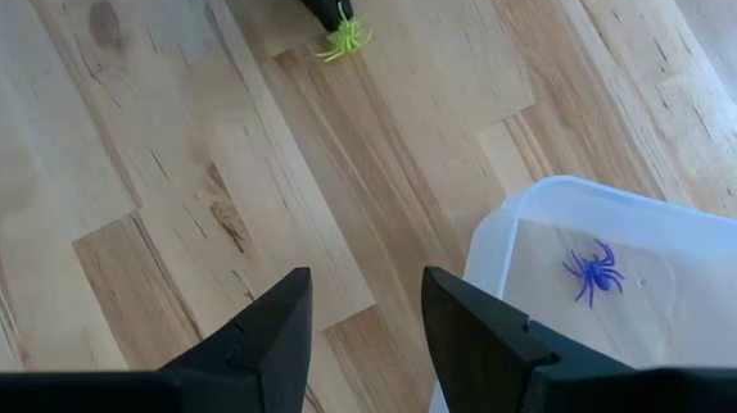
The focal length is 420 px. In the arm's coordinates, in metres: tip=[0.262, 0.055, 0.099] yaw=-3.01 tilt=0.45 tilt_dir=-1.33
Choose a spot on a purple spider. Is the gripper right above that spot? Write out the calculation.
Purple spider: at (598, 275)
Going straight down, the gripper lands at: (366, 264)
Gap right in the picture: about 0.122 m
Gap up in the picture: about -0.005 m
Picture right, in the arm's axes = (cos(yaw), sin(yaw)) = (cos(-3.01), sin(-3.01)) = (-0.991, -0.131)
Picture up, in the arm's axes = (-sin(yaw), cos(yaw)) = (0.131, -0.991)
Move = gap right * picture right + gap up * picture up = 0.122 * (-0.991, -0.131) + (-0.005) * (0.131, -0.991) = (-0.122, -0.011) m
Goal = tip + move = (0.262, 0.055) + (-0.122, -0.011) = (0.140, 0.044) m
Distance to move = sqrt((-0.122)^2 + (-0.011)^2) = 0.122 m
Lined up (within 0.02 m)? 0.122 >= 0.02, so no
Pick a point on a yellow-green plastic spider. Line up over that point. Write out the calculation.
Yellow-green plastic spider: at (344, 39)
Going straight down, the gripper lands at: (366, 264)
Gap right in the picture: about -0.012 m
Gap up in the picture: about 0.124 m
Picture right, in the arm's axes = (cos(yaw), sin(yaw)) = (cos(-3.01), sin(-3.01)) = (-0.991, -0.131)
Picture up, in the arm's axes = (-sin(yaw), cos(yaw)) = (0.131, -0.991)
Move = gap right * picture right + gap up * picture up = -0.012 * (-0.991, -0.131) + 0.124 * (0.131, -0.991) = (0.028, -0.121) m
Goal = tip + move = (0.262, 0.055) + (0.028, -0.121) = (0.290, -0.066) m
Distance to move = sqrt(0.028^2 + (-0.121)^2) = 0.124 m
Lined up to begin with (within 0.02 m)? 0.124 >= 0.02, so no
